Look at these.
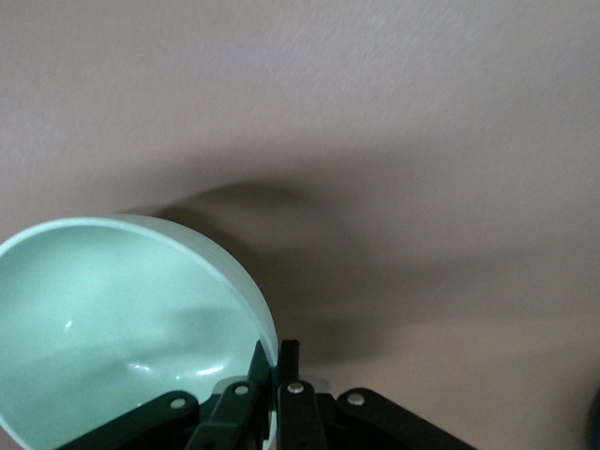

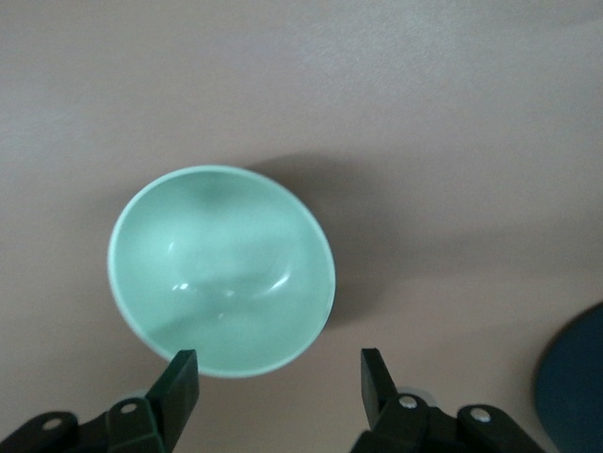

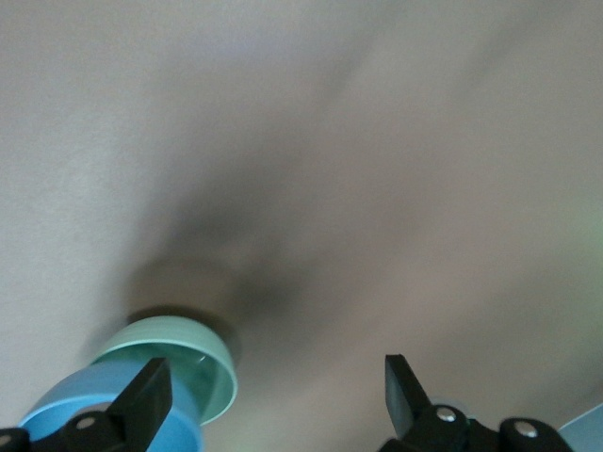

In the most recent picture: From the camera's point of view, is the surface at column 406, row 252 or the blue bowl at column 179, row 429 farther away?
the surface at column 406, row 252
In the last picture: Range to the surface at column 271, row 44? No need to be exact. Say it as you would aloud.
nine inches
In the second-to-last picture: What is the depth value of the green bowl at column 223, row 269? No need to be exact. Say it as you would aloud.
ten inches
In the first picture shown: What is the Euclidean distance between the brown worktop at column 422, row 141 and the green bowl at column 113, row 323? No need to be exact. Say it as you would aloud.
seven inches
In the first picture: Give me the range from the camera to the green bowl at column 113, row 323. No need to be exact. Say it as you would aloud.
seven inches
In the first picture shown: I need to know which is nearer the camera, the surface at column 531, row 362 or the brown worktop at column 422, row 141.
the brown worktop at column 422, row 141
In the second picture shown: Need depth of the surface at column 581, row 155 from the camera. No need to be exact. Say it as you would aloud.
nine inches
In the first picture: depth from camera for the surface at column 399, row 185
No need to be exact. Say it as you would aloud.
seven inches
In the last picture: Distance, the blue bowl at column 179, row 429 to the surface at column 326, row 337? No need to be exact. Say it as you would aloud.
seven inches
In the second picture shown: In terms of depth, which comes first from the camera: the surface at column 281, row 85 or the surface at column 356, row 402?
the surface at column 281, row 85
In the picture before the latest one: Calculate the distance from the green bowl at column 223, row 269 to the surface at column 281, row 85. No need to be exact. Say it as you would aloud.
five inches
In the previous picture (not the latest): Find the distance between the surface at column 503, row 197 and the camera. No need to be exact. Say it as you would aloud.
nine inches
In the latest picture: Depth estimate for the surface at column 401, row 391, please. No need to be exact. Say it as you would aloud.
five inches
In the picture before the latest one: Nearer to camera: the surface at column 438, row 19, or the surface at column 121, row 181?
the surface at column 438, row 19
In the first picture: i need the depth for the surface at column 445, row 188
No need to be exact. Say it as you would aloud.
seven inches
